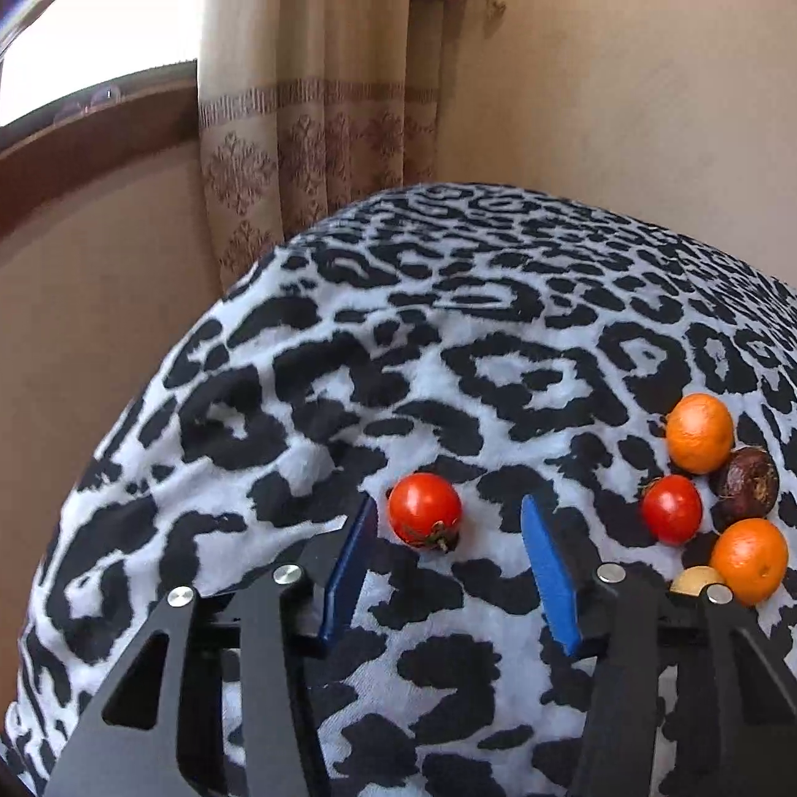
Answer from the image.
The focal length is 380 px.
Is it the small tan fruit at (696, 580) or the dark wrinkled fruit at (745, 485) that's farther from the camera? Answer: The more distant is the dark wrinkled fruit.
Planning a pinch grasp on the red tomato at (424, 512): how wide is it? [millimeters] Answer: Just about 27mm.
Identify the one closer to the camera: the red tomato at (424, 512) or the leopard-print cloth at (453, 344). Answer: The red tomato is closer.
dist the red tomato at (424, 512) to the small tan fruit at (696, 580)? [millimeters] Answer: About 107mm.
